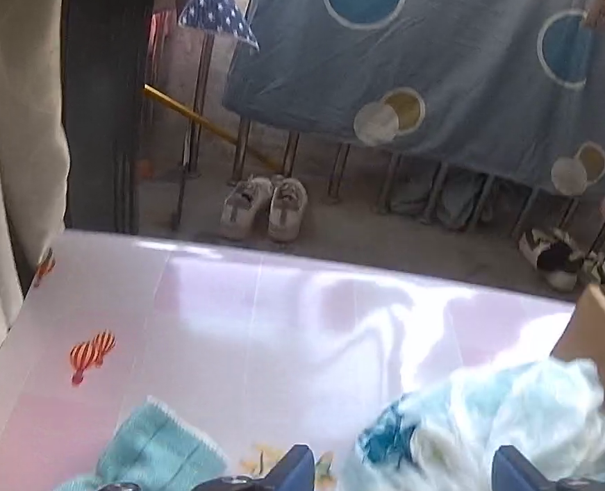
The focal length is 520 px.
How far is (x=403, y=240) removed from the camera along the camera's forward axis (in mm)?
1466

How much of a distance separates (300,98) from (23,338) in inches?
43.71

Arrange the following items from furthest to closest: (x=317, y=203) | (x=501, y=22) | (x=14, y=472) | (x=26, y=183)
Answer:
(x=317, y=203), (x=501, y=22), (x=26, y=183), (x=14, y=472)

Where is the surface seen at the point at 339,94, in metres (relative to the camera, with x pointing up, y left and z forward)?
(0.417, -0.088, 1.382)

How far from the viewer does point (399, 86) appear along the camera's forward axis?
4.428ft

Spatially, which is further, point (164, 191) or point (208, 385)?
point (164, 191)

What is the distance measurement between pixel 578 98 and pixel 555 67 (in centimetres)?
11.2

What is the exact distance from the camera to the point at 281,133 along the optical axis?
1.55 meters

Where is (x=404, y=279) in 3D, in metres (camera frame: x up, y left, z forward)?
(-0.037, -0.111, 0.557)

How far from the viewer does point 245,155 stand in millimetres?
1588

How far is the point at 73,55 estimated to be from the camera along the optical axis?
0.58 metres

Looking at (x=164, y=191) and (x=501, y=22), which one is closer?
(x=501, y=22)

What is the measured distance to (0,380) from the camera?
38.7cm

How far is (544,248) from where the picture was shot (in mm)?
1430

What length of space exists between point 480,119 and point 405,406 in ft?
3.84

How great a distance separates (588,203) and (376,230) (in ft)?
2.28

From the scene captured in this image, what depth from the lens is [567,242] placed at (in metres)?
1.41

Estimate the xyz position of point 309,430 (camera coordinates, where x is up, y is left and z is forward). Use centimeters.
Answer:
(-14.3, -0.3, 38.8)

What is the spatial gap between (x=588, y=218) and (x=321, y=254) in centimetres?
87.5

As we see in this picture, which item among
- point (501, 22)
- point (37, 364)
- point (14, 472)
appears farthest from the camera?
point (501, 22)

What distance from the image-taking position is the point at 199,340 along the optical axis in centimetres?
45.6

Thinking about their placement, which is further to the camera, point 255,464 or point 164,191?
point 164,191

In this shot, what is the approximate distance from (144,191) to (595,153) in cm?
129.8
